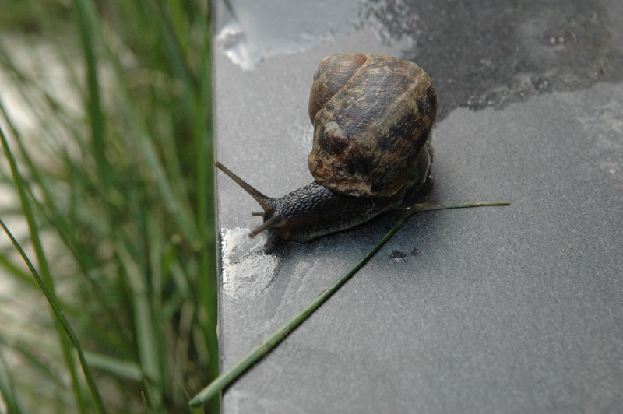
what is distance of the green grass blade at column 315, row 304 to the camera 19.6 cm
